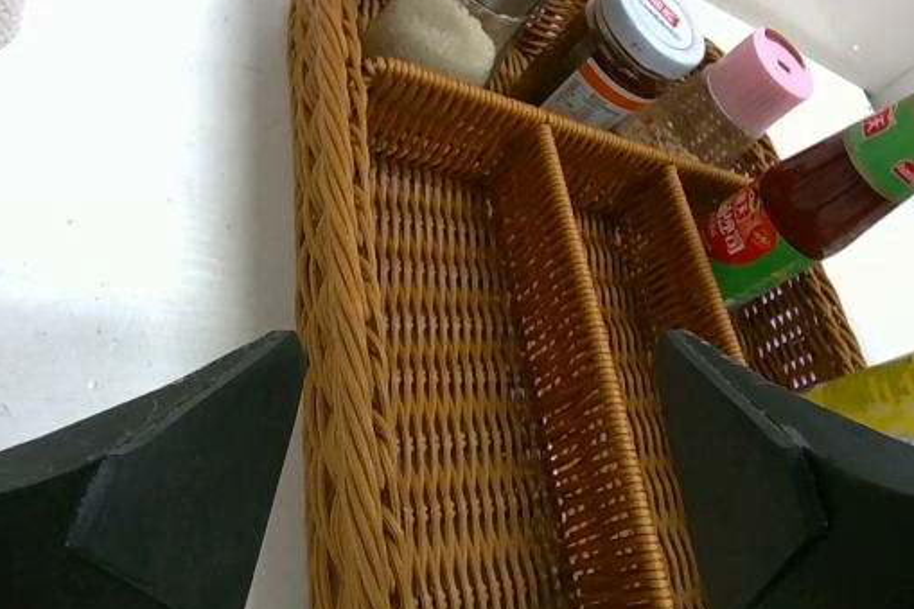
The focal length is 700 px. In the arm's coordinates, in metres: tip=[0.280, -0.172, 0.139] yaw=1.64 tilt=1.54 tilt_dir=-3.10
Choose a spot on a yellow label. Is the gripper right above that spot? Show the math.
Yellow label: pixel (893, 390)
Where the gripper would land: (350, 449)
Gap right in the image ≈ 0.219 m
Gap up in the image ≈ 0.060 m
Image right, in the arm's axes = (cos(yaw), sin(yaw)) = (cos(1.64), sin(1.64)) = (-0.069, 0.998)
Image up, in the arm's axes = (-sin(yaw), cos(yaw)) = (-0.998, -0.069)
Move = gap right * image right + gap up * image up = 0.219 * (-0.069, 0.998) + 0.060 * (-0.998, -0.069) = (-0.075, 0.214) m
Target = tip + move = (0.280, -0.172) + (-0.075, 0.214) = (0.205, 0.042) m
Length of the move = sqrt((-0.075)^2 + 0.214^2) = 0.227 m
Lined up (within 0.02 m)? 0.227 >= 0.02, so no
